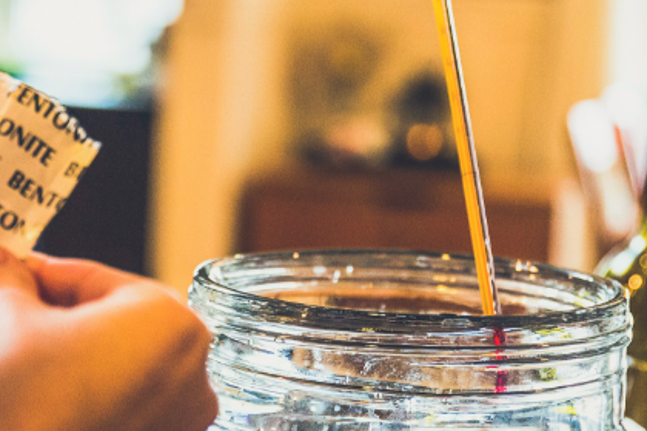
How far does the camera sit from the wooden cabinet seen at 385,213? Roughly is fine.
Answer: 365cm or so.
